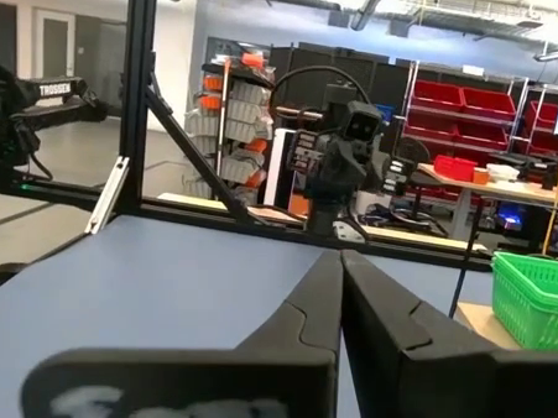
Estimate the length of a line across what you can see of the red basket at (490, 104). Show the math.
Physical span: about 47.5 cm
Edges: (462, 100), (514, 108)
Span in pixels = sqrt((514 - 462)^2 + (108 - 100)^2) = 53 px
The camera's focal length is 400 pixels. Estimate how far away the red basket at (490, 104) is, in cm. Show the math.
Distance from the camera = focal length * physical span / span in pixels = 400 * 47.5 / 53 = 358.5 cm
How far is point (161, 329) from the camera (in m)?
0.41
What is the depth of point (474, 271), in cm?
73.3
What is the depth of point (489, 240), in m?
3.33
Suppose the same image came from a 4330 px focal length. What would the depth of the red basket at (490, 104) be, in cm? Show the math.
Distance from the camera = focal length * physical span / span in pixels = 4330 * 47.5 / 53 = 3880.7 cm
